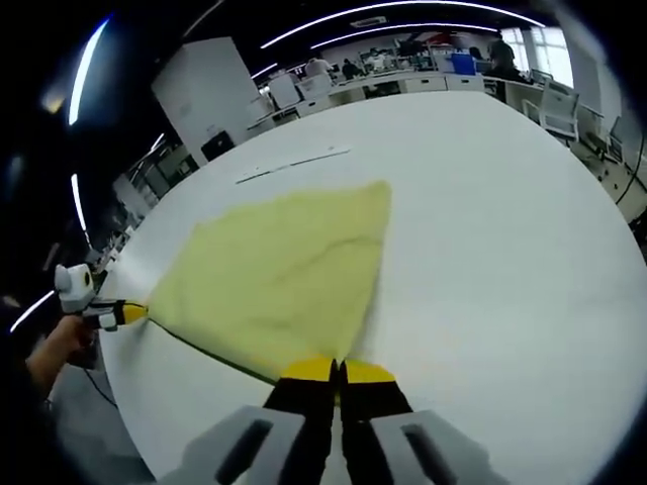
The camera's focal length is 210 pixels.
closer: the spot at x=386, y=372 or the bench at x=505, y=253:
spot at x=386, y=372
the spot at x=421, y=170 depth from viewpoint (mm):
233
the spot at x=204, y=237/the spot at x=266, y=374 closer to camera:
spot at x=266, y=374
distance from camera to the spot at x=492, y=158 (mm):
206
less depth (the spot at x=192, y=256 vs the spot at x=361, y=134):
spot at x=192, y=256
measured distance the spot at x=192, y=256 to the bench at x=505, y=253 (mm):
393
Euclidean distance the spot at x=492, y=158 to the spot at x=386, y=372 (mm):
294
